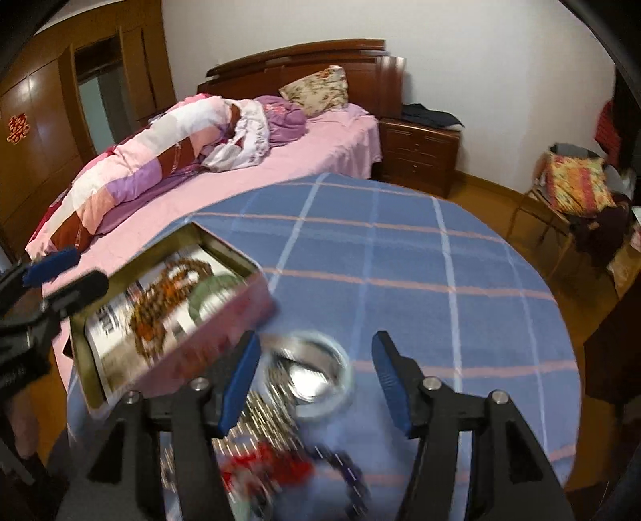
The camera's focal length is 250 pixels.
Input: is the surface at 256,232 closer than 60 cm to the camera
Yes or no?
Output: Yes
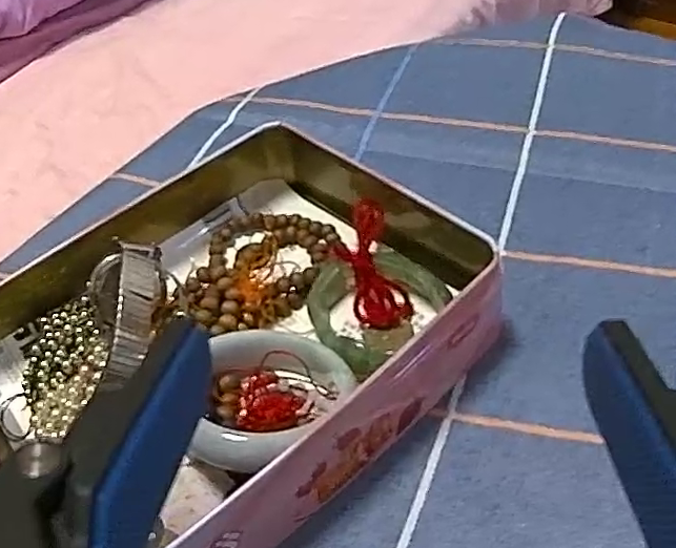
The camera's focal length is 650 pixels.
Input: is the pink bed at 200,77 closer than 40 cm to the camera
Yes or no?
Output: No
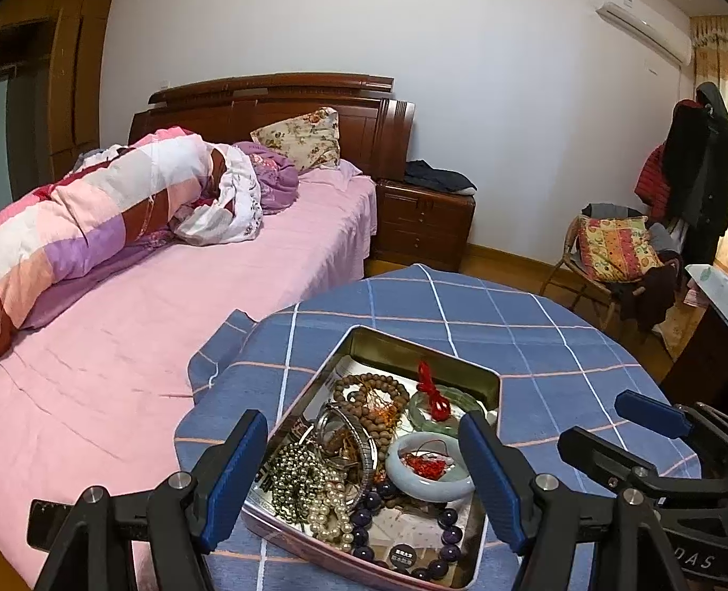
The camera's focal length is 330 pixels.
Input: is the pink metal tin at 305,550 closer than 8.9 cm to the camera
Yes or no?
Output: No
